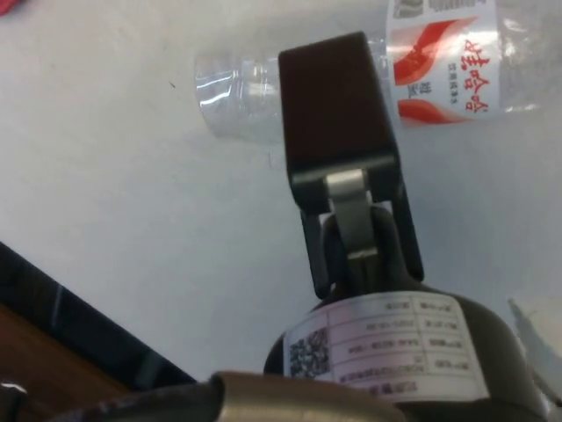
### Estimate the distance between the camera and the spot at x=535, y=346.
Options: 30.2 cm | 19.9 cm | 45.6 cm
45.6 cm

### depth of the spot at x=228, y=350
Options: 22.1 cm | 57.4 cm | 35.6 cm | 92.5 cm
57.4 cm

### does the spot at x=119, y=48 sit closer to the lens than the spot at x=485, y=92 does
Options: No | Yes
No

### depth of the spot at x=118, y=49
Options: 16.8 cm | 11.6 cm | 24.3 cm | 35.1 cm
35.1 cm

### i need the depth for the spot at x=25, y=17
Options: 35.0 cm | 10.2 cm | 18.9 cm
35.0 cm

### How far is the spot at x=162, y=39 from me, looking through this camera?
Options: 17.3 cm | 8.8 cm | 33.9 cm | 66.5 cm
33.9 cm

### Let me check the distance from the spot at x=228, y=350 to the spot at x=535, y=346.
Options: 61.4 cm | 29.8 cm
29.8 cm

